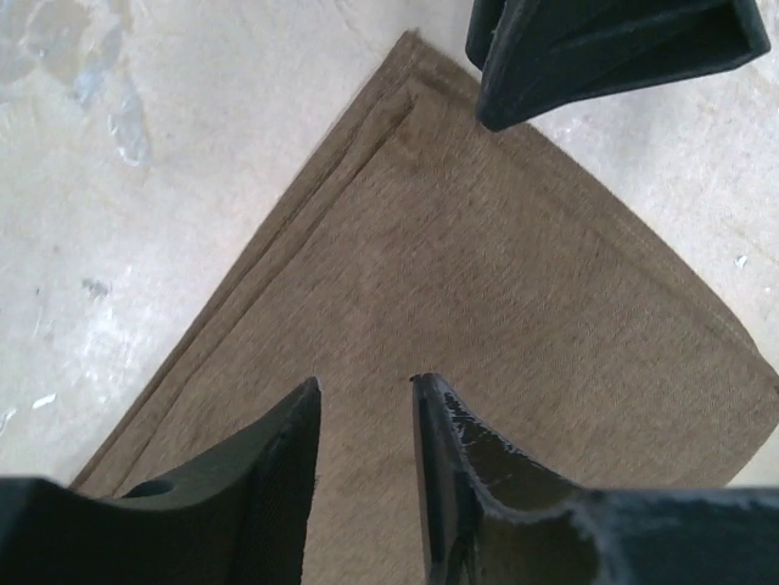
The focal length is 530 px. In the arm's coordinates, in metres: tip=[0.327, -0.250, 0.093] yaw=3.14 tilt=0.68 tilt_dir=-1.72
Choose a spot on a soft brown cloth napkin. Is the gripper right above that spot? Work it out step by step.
Soft brown cloth napkin: pixel (446, 256)
Spot straight below the gripper: (361, 326)
Error right in the picture ≈ 0.037 m
Error up in the picture ≈ 0.030 m
Picture right, in the arm's axes = (cos(yaw), sin(yaw)) = (cos(3.14), sin(3.14)) = (-1.000, 0.002)
Picture up, in the arm's axes = (-sin(yaw), cos(yaw)) = (-0.002, -1.000)
Move = error right · picture right + error up · picture up = 0.037 · (-1.000, 0.002) + 0.030 · (-0.002, -1.000) = (-0.037, -0.030) m
New position = tip + move = (0.327, -0.250) + (-0.037, -0.030) = (0.290, -0.280) m
Length of the move = √((-0.037)² + (-0.030)²) = 0.048 m
Lined up (within 0.02 m)? 0.048 ≥ 0.02, so no
